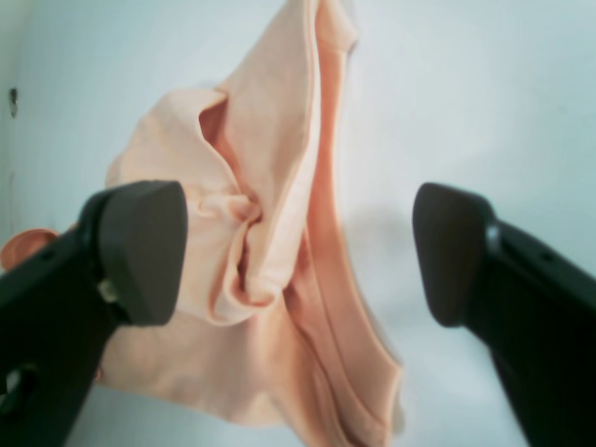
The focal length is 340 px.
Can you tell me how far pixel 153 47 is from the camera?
264 mm

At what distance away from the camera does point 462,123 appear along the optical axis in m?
0.112

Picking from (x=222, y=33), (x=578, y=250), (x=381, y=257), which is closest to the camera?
(x=578, y=250)

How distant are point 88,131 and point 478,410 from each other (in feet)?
1.353

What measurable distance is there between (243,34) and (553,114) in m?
0.157

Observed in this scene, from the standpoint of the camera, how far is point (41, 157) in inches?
20.04

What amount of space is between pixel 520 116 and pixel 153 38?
26.7 cm

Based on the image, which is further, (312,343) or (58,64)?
(58,64)

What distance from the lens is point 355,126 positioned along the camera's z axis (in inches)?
5.54

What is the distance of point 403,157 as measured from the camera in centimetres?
12.6

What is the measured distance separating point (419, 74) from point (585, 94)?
50mm

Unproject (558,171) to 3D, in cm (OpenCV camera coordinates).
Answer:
(7.3, -1.5, 9.6)

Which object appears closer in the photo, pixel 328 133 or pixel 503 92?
pixel 503 92

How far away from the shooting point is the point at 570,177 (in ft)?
0.308

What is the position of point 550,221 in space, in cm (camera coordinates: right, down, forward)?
(7.3, -0.1, 9.7)

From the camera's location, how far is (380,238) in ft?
0.437

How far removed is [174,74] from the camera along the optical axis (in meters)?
0.242

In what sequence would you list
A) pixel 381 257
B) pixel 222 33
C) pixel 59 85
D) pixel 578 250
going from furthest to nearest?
pixel 59 85
pixel 222 33
pixel 381 257
pixel 578 250

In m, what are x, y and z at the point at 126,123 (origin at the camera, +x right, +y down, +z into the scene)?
(-0.151, -0.088, 0.298)

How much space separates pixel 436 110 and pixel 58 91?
1.670 feet

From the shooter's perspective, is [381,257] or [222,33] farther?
[222,33]

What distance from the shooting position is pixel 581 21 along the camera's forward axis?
93 mm
